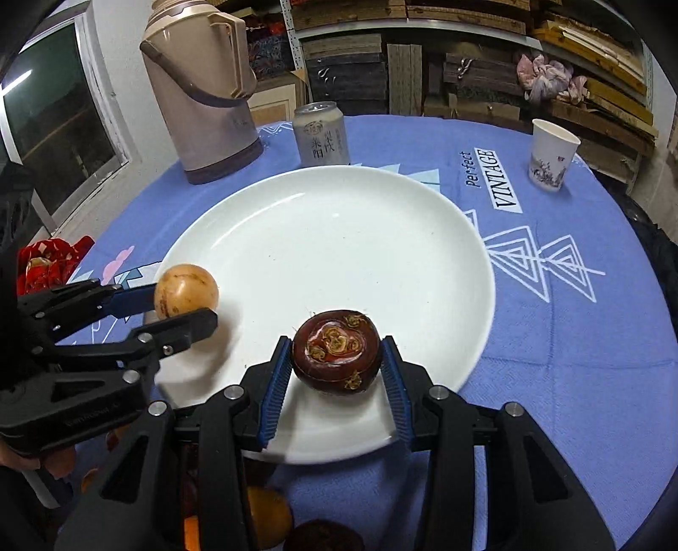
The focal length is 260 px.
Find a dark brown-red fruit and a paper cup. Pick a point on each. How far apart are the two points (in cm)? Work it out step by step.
Dark brown-red fruit: pixel (335, 349), depth ~ 10.7 cm
Paper cup: pixel (545, 169), depth ~ 22.8 cm
Difference across the image ~ 31.7 cm
Depth difference = 22.8 - 10.7 = 12.1 cm
Total distance = sqrt(difference across the image**2 + depth difference**2) = sqrt(31.7**2 + 12.1**2) = 33.9 cm
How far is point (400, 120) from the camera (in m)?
0.432
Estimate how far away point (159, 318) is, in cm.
12.8
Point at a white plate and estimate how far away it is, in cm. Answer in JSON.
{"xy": [302, 243], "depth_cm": 22.6}
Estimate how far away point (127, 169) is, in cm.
92.3
